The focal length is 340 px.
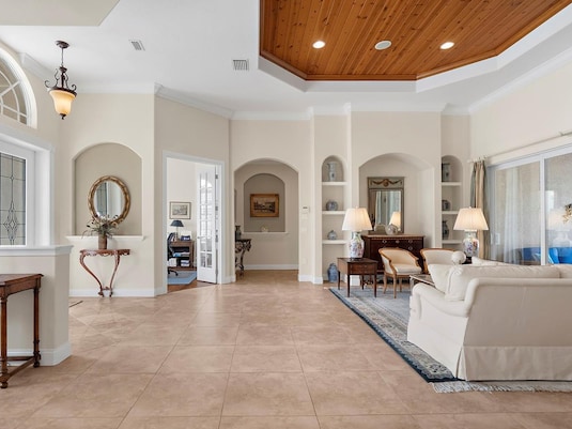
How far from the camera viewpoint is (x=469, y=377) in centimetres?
261

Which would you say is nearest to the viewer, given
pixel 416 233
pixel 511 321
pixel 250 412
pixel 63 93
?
pixel 250 412

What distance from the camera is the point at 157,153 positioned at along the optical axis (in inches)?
223

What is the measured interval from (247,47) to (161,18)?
113 centimetres

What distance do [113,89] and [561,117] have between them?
6676 mm

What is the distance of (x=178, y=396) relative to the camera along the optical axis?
2305 mm

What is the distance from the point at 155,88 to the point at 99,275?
3.26 meters

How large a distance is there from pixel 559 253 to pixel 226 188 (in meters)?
5.46

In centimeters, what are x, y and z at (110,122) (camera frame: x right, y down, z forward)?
(-295, -154, 553)

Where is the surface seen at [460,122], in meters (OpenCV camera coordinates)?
(3.47, -1.84, 7.05)

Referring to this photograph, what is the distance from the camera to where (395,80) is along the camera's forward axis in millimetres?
6094

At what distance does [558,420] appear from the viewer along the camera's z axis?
7.04 ft

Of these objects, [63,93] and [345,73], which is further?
[345,73]

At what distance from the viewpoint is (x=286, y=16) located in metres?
4.12

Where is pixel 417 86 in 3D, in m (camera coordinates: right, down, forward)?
(2.29, -2.25, 6.13)

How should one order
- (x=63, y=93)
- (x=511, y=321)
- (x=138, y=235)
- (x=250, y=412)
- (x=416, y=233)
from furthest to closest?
(x=416, y=233) > (x=138, y=235) > (x=63, y=93) > (x=511, y=321) > (x=250, y=412)

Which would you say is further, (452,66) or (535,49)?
(452,66)

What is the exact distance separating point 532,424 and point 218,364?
2190 millimetres

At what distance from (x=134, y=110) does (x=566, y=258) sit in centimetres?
689

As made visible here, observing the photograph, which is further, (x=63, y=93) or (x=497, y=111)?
(x=497, y=111)

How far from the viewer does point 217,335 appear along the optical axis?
360cm

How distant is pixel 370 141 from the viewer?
22.0 ft

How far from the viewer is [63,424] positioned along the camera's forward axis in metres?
1.96
